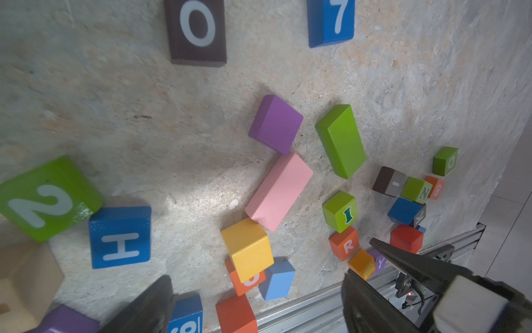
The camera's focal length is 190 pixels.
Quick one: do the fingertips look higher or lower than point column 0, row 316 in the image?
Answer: higher
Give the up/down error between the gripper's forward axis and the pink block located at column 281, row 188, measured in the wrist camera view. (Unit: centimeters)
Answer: 1.3 cm up
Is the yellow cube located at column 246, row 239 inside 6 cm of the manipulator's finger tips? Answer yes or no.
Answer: yes
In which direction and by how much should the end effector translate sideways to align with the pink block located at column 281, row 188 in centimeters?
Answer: 1.8 cm to the right
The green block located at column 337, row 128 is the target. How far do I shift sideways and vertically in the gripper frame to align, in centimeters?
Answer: 6.5 cm to the right / 5.0 cm up
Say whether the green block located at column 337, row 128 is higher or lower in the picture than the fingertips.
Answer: higher
